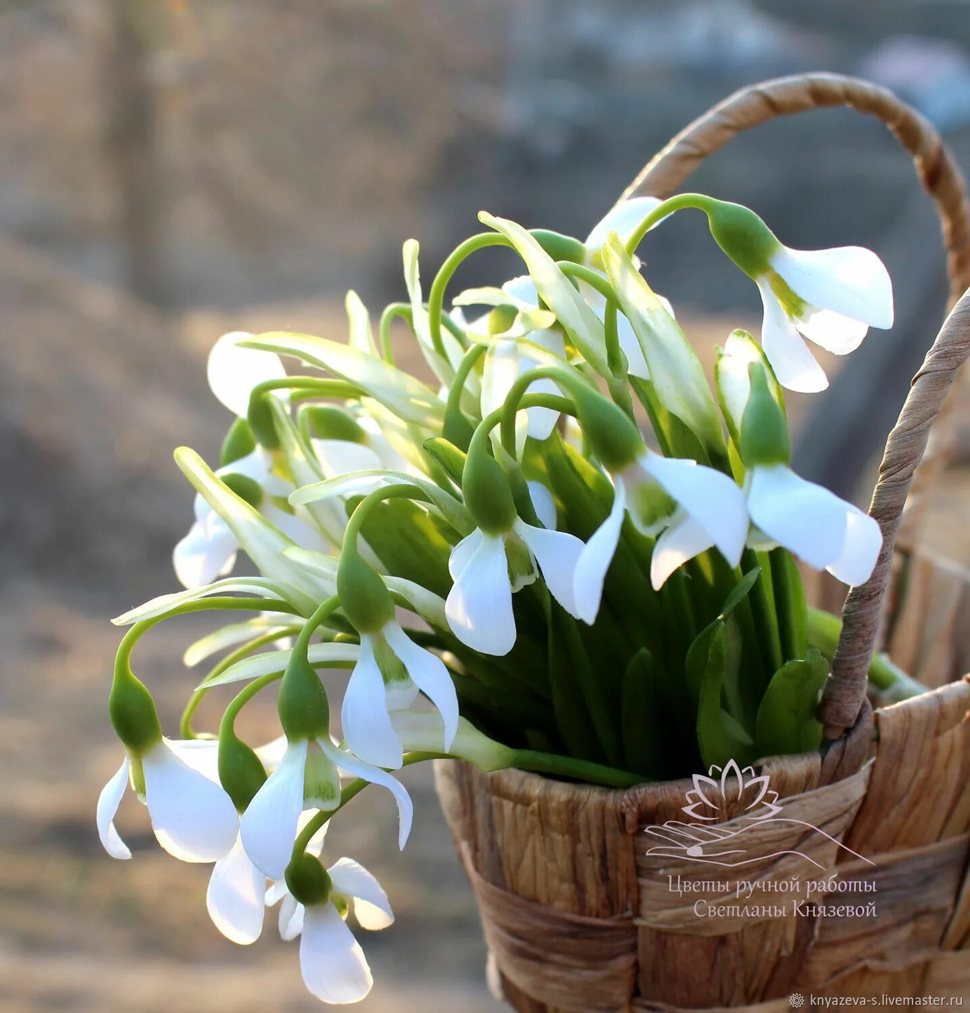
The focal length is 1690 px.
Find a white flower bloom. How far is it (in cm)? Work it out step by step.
Location: (674, 522)
Endpoints: (575, 579), (735, 483)
Size in pixels = √((735 − 575)² + (579 − 483)²) = 187 px
Real size ≈ 2.9 cm
Depth = focal length × real size / size in pixels = 1690 × 2.9 / 187 = 26.2 cm
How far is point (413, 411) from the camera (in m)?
0.319
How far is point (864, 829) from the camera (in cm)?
31.4
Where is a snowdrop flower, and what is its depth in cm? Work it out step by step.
Location: (781, 485)
Endpoints: (722, 352), (848, 583)
Size in pixels = √((848 − 722)² + (583 − 352)²) = 263 px
Real size ≈ 4.1 cm
Depth = focal length × real size / size in pixels = 1690 × 4.1 / 263 = 26.3 cm
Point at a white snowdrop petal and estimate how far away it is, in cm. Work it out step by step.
Location: (598, 558)
Endpoints: (580, 618), (621, 478)
Size in pixels = √((621 − 580)² + (618 − 478)²) = 146 px
Real size ≈ 2.2 cm
Depth = focal length × real size / size in pixels = 1690 × 2.2 / 146 = 25.5 cm
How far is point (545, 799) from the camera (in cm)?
30.2
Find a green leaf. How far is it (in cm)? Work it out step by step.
Location: (664, 350)
Endpoints: (607, 242), (721, 455)
Size in pixels = √((721 − 607)² + (455 − 242)²) = 242 px
Real size ≈ 4.2 cm
Depth = focal length × real size / size in pixels = 1690 × 4.2 / 242 = 29.3 cm
